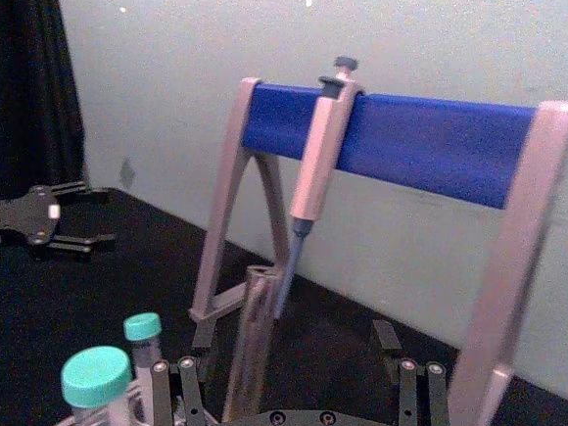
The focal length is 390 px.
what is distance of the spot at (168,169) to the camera 73.9 centimetres
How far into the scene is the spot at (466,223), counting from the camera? 40.3 centimetres
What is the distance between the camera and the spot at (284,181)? 55.1 centimetres
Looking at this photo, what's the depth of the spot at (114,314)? 45.4 centimetres
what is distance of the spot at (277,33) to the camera 49.4 centimetres
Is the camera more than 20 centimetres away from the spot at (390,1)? Yes
